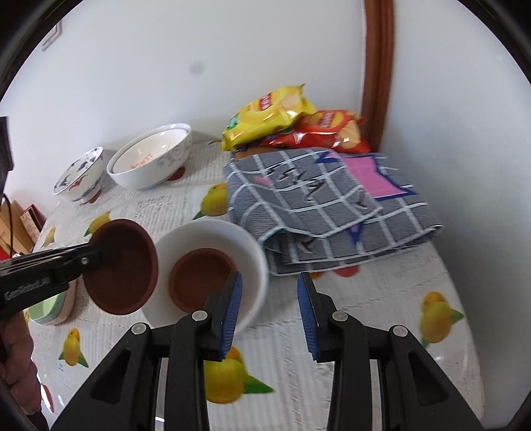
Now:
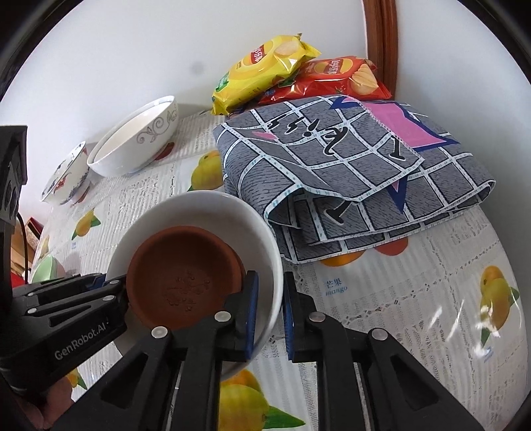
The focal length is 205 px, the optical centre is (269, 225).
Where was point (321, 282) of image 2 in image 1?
[291, 290]
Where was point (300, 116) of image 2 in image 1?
[292, 167]
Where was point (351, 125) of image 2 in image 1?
[330, 177]
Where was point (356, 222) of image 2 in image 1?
[319, 252]
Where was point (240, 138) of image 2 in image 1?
[245, 183]
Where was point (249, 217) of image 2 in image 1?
[250, 243]
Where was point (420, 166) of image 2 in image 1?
[378, 213]
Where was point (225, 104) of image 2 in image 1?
[233, 143]
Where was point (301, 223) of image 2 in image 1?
[282, 249]
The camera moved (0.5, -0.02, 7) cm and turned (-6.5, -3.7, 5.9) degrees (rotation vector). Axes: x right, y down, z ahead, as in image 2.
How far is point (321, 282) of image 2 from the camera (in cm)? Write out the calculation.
Match in image 1: (291, 290)
Lens distortion: small
Corrected for the turn = (291, 290) rotated by (6.5, 3.7, -5.9) degrees = (309, 263)
Disparity in y = 263 − 282 = -19 px
Pixels from centre = 263 − 225 = 38 px
Depth = (focal length × move down − pixels from centre × move ahead) ÷ disparity = (205 × (-0.02) − 38 × 7) ÷ (-19) = (-4.1 − 266) ÷ (-19) = -270.1 ÷ (-19) = 14.2 cm
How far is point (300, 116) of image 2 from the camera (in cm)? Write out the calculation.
Match in image 1: (292, 167)
Lens distortion: too large to triangulate
Estimated depth ≈ 19.2 cm
